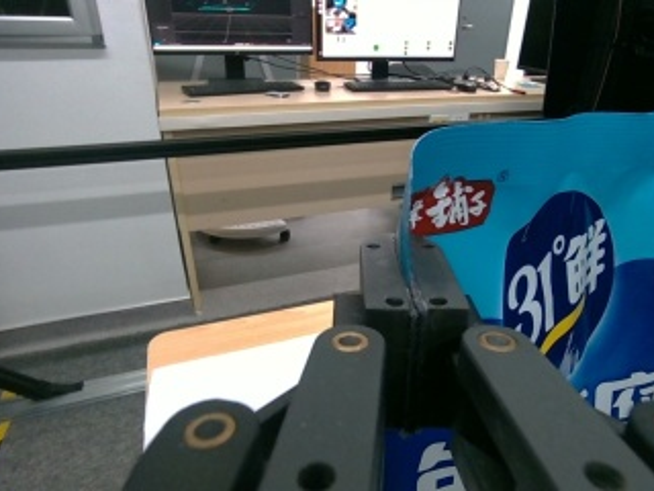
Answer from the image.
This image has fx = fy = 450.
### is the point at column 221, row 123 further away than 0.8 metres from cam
Yes

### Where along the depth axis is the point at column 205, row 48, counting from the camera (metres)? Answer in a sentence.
The z-distance from the camera to the point at column 205, row 48 is 1.69 metres.

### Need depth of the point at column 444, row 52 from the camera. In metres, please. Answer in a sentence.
From the viewpoint of this photo, the point at column 444, row 52 is 1.91 metres away.

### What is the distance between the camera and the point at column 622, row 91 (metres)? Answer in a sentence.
The camera sees the point at column 622, row 91 at a depth of 1.43 metres.

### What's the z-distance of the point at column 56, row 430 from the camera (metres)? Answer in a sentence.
The camera is separated from the point at column 56, row 430 by 1.22 metres.

